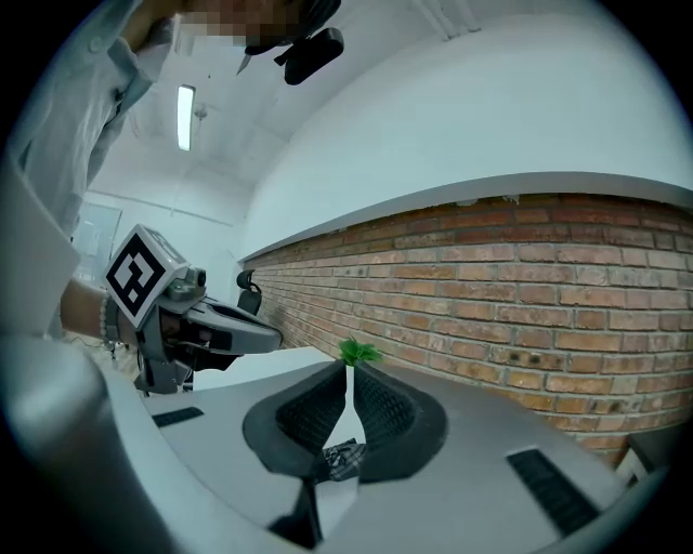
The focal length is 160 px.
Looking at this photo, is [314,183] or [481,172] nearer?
[481,172]

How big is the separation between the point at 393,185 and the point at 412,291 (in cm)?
40.2

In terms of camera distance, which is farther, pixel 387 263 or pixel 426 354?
pixel 387 263

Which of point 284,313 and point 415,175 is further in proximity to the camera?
point 284,313

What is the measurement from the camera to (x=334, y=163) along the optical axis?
34.44 inches

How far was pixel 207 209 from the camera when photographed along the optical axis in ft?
8.423

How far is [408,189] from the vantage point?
0.500m

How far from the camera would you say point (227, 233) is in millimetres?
2877

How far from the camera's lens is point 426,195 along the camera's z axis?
19.07 inches

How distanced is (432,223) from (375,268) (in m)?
0.306

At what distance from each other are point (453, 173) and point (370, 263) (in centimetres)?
48.3

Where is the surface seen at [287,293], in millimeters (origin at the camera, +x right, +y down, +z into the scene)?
(-511, 134, 1340)

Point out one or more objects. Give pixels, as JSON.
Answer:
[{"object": "umbrella fabric", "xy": [342, 460]}]

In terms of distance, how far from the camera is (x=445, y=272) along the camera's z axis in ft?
1.676

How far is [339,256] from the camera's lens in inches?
36.13

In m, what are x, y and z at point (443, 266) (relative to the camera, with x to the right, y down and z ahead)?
(0.332, -0.039, 0.519)

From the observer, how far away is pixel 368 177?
0.645 meters

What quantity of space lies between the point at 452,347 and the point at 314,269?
894mm
